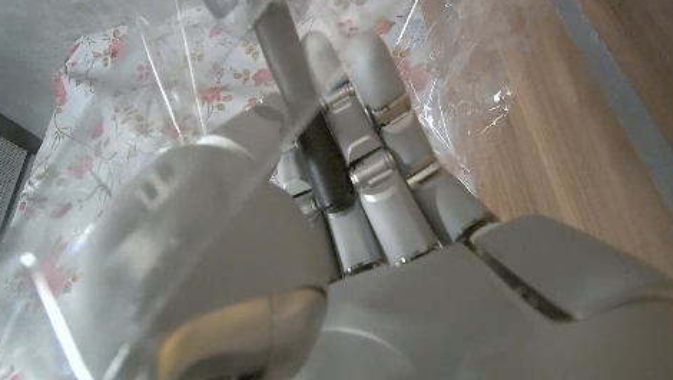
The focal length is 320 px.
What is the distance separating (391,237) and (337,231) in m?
0.020

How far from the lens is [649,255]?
21.2 centimetres

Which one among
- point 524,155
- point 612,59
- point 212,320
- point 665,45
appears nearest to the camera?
point 212,320

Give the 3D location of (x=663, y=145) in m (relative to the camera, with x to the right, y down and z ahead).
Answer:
(0.186, -0.023, 0.194)

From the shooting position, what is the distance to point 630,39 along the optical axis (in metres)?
0.205

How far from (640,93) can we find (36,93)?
5.326 feet

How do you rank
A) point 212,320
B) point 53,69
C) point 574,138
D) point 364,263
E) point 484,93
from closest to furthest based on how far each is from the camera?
point 212,320
point 364,263
point 574,138
point 484,93
point 53,69

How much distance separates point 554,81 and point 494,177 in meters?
0.151

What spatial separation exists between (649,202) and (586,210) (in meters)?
0.056

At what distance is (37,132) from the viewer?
1316 millimetres

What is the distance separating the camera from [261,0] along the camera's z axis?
0.109 meters

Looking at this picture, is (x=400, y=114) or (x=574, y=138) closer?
(x=400, y=114)

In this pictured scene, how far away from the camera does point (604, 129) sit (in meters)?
0.233

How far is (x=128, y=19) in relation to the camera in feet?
3.018

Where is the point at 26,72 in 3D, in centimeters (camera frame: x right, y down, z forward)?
(-107.9, -37.5, 104.3)

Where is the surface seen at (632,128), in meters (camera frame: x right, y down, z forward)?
(0.185, -0.036, 0.212)

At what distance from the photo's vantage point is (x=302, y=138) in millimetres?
116

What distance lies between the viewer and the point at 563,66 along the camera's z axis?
0.266 meters

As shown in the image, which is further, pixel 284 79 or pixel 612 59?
pixel 612 59

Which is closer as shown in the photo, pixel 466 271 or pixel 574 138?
pixel 466 271

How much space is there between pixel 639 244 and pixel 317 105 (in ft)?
0.769

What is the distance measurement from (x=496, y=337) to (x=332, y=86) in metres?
0.088

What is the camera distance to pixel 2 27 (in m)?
0.901
